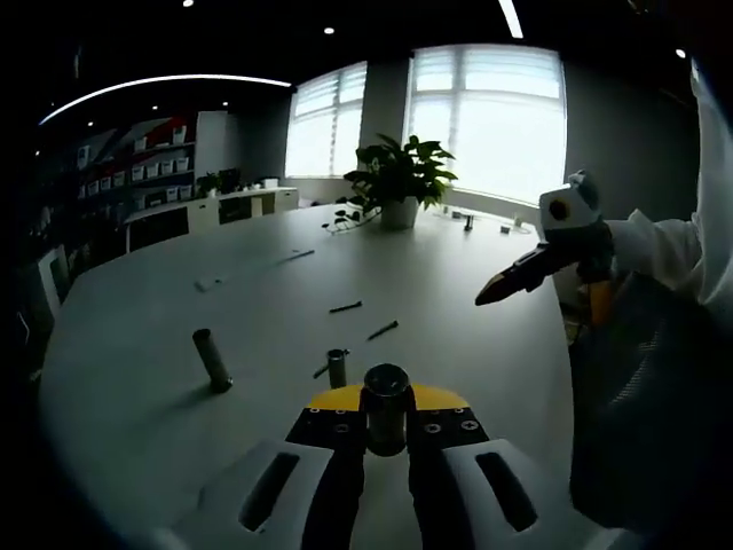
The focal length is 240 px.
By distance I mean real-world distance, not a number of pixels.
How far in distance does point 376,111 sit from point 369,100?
0.226 m

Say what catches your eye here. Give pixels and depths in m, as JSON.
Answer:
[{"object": "pin", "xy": [387, 407], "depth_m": 0.097}]

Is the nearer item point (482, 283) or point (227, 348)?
point (227, 348)

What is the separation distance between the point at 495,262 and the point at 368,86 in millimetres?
3079

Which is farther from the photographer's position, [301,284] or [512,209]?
[512,209]

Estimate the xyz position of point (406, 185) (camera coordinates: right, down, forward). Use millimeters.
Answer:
(83, -321, 774)

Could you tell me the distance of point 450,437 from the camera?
0.067 metres

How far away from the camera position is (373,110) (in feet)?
8.153

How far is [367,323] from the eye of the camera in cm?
32.3

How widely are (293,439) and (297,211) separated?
4.016 ft

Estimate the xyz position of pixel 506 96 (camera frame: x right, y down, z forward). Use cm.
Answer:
(126.3, -184.3, 167.3)

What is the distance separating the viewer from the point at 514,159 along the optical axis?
1.898 metres

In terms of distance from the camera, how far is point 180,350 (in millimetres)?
217

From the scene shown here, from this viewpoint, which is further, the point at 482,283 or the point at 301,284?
the point at 482,283

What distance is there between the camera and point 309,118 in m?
3.213

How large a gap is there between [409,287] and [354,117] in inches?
129.11

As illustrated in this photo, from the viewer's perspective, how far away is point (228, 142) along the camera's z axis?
388.0cm

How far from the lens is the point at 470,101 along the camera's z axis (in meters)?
1.907
